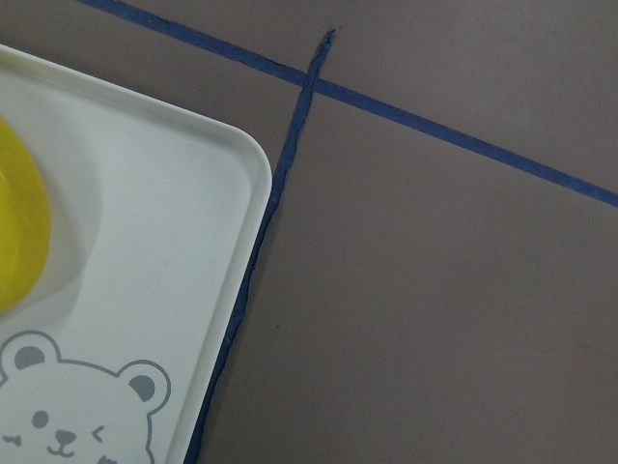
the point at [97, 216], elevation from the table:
0.000 m
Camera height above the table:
0.297 m
